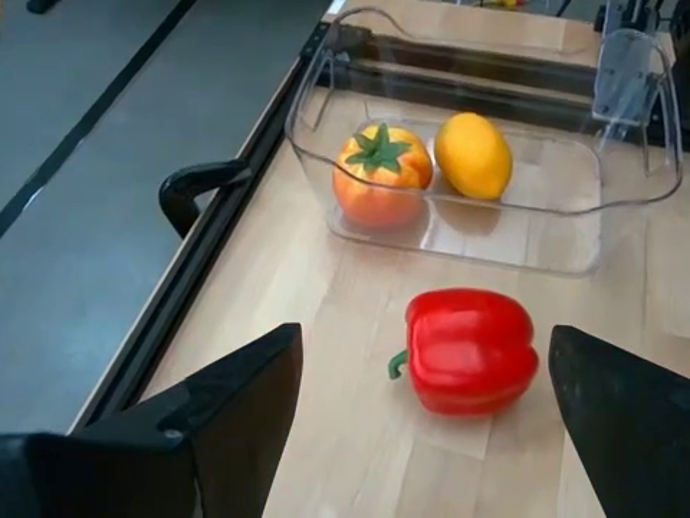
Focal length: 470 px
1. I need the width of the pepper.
3.0 inches
